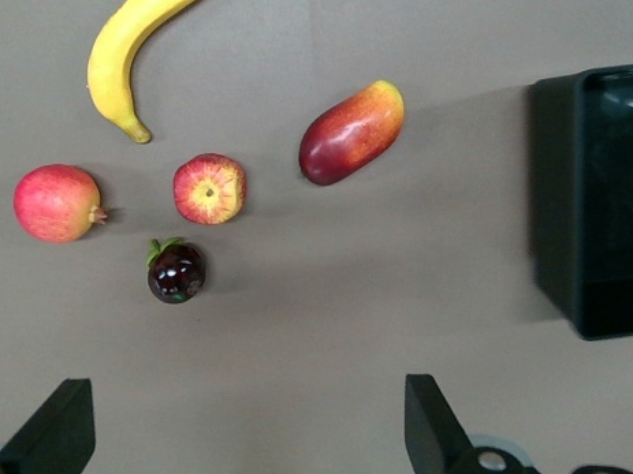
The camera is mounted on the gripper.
Where the pink-red round fruit at <58, 206> is the reference, is the apple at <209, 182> right or left of it in the photo?

right

Compared to the pink-red round fruit at <58, 206>, does the small dark fruit at <177, 264> lie to the left or the right in this wrist-camera image?

right

The small dark fruit at <177, 264> won't move. To reach it, does the apple go up or down in the image?

down

